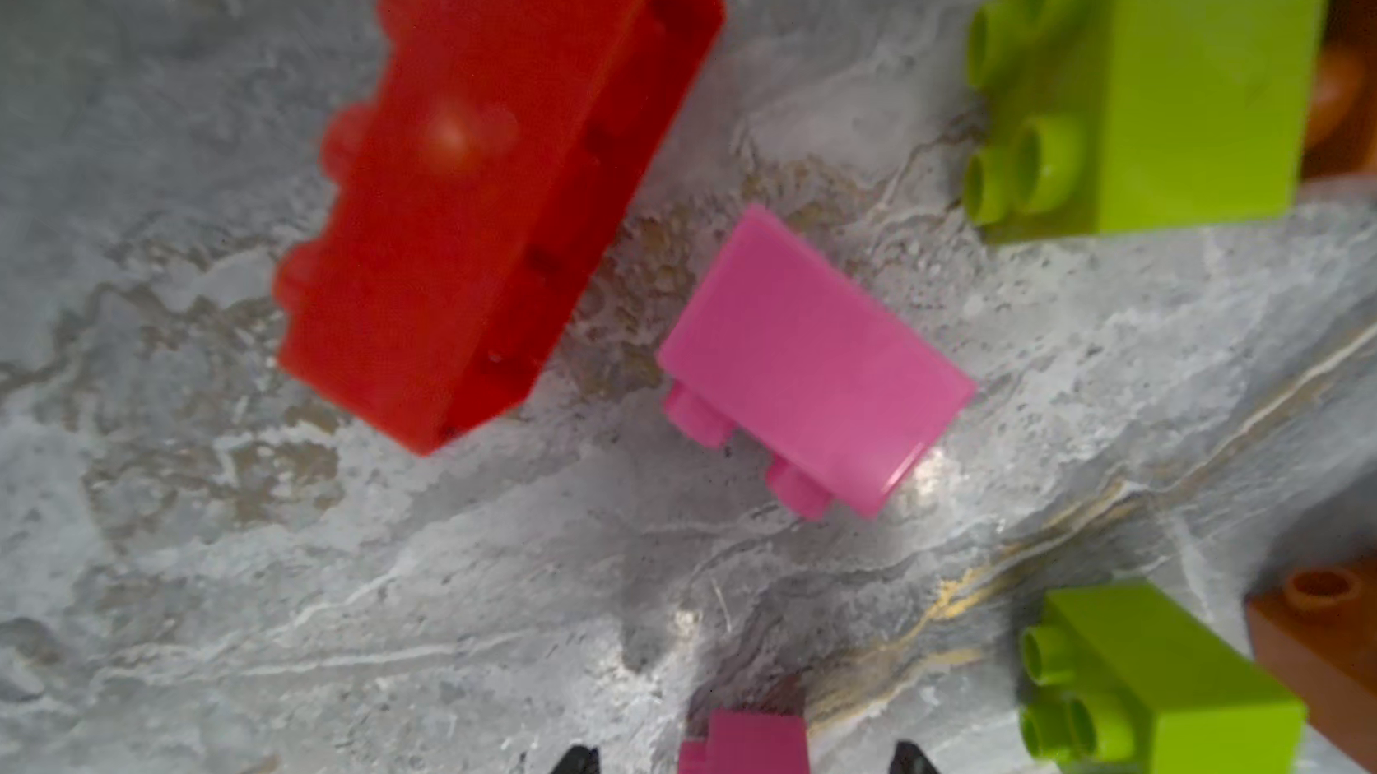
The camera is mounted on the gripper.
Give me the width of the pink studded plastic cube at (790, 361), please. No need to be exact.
Probably around 2 cm.
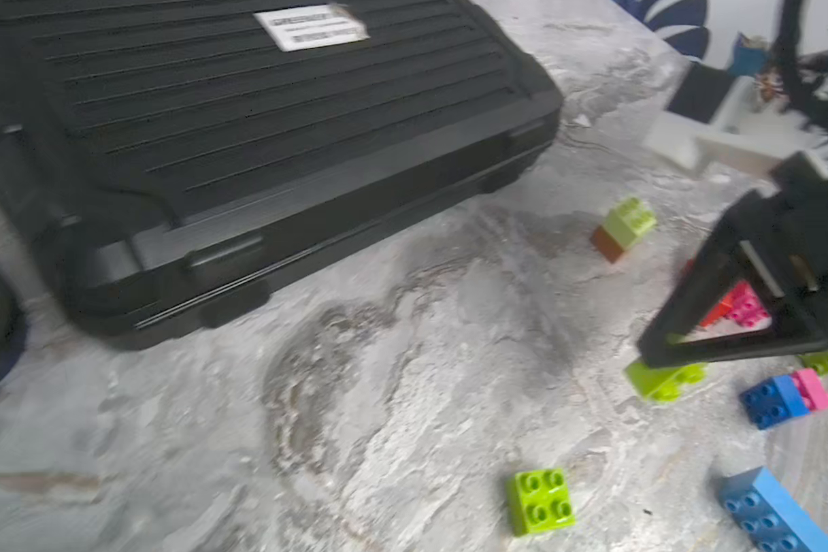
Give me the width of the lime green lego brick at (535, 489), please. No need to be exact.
Probably around 4 cm.
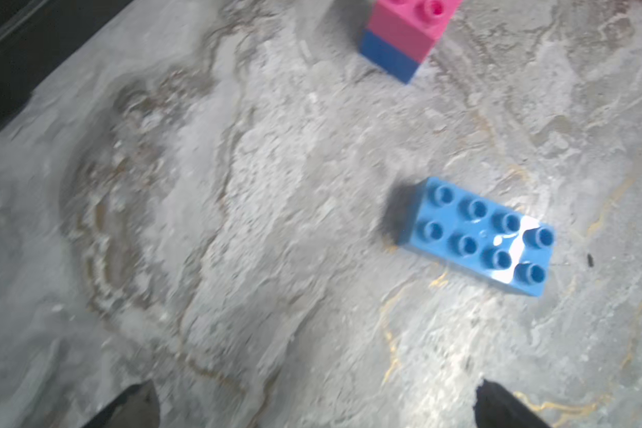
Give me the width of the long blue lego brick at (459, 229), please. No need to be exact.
Probably around 3 cm.
